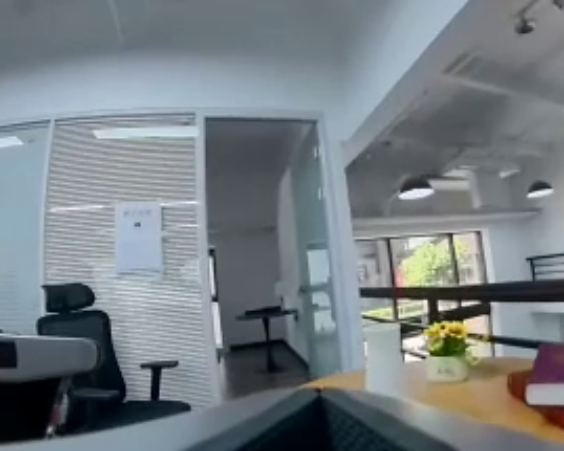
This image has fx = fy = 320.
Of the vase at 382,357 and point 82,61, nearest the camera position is the vase at 382,357.
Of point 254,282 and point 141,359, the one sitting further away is point 254,282.
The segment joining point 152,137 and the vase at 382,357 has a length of 212 cm.
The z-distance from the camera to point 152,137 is 213 cm.
